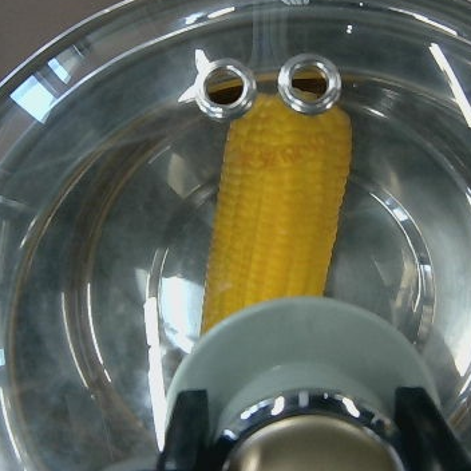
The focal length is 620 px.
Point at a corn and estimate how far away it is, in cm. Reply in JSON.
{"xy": [285, 166], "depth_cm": 23.0}
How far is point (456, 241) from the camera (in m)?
0.279
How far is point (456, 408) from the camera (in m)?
0.282
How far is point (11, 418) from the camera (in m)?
0.214
